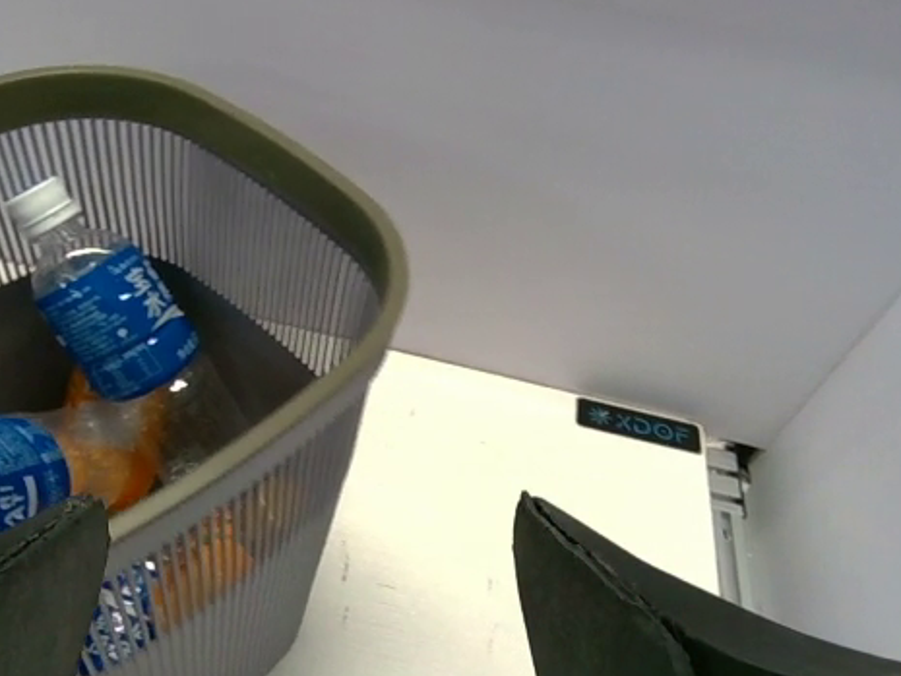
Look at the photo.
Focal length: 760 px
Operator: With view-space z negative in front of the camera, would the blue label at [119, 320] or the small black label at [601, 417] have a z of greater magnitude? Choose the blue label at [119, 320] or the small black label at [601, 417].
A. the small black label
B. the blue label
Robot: A. the small black label
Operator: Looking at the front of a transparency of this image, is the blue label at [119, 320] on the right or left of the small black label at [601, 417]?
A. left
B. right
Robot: A. left
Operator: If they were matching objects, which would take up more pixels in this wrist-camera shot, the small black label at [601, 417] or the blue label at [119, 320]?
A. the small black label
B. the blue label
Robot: B. the blue label
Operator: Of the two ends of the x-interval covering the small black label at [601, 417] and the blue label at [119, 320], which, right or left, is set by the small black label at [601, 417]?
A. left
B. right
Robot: B. right
